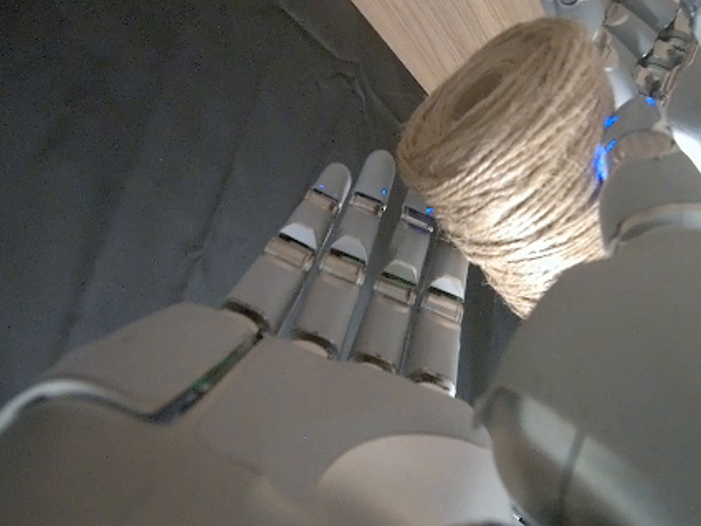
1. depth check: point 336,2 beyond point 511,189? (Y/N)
Y
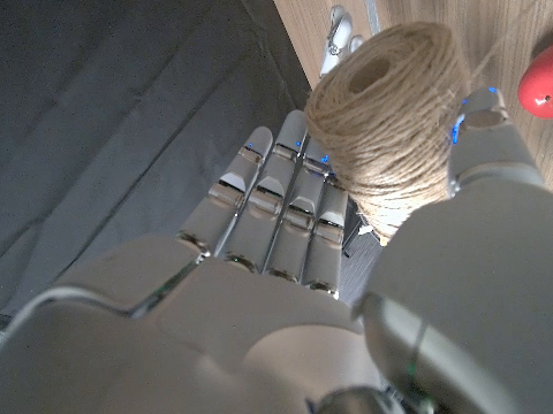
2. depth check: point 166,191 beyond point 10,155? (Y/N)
Y
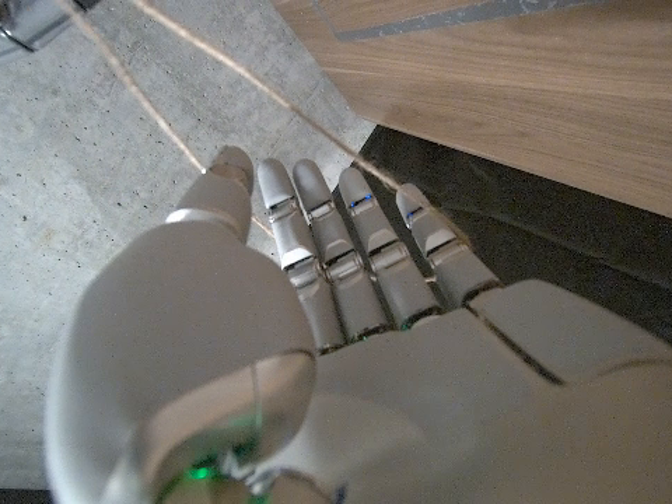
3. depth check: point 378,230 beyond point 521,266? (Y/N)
N
